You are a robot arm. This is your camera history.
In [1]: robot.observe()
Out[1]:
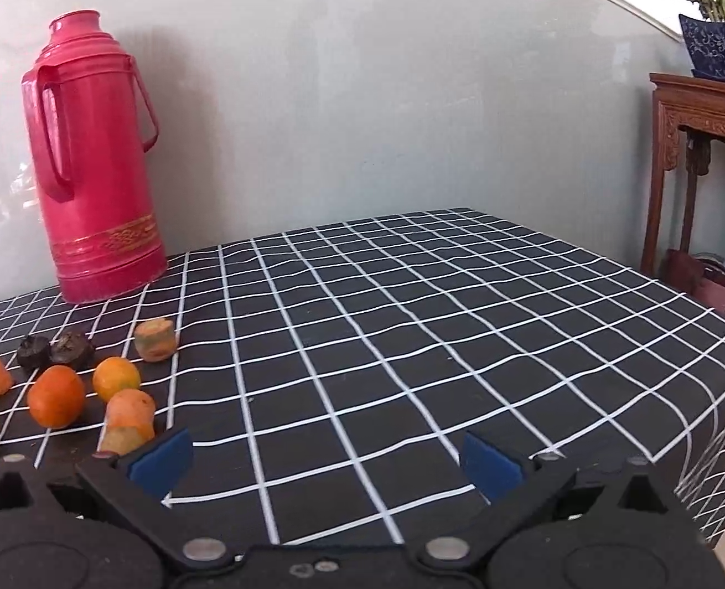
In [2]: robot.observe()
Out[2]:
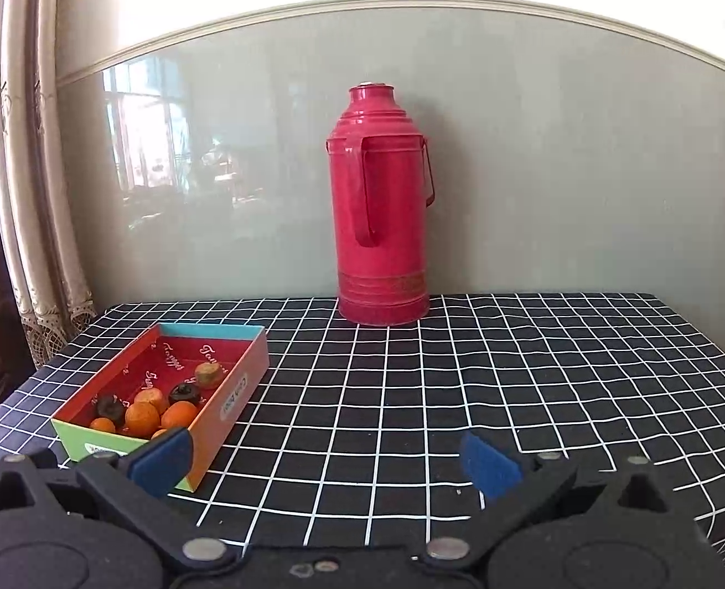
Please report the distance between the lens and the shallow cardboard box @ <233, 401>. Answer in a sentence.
The image puts the shallow cardboard box @ <233, 401> at a depth of 40.7 cm.
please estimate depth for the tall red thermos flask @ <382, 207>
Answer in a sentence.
Measured from the camera, the tall red thermos flask @ <382, 207> is 56.5 cm away.
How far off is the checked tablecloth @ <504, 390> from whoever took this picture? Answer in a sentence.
The checked tablecloth @ <504, 390> is at a depth of 44.9 cm.
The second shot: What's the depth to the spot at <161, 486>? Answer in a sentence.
Measured from the camera, the spot at <161, 486> is 9.3 cm away.
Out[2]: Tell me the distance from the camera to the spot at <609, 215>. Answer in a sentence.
The camera sees the spot at <609, 215> at a depth of 68.2 cm.
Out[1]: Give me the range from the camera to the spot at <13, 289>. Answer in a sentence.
Seen from the camera, the spot at <13, 289> lies at a depth of 46.6 cm.
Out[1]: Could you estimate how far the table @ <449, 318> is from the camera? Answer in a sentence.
The distance between the camera and the table @ <449, 318> comes out to 31.8 cm.
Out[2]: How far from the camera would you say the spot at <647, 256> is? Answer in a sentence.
From where the picture was taken, the spot at <647, 256> is about 69.9 cm away.
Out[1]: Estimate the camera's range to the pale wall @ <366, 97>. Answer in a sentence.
Seen from the camera, the pale wall @ <366, 97> lies at a depth of 59.1 cm.
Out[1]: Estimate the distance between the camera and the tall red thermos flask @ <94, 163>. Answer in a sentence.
The depth of the tall red thermos flask @ <94, 163> is 36.1 cm.
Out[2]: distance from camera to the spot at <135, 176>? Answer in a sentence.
From where the picture was taken, the spot at <135, 176> is about 71.9 cm away.
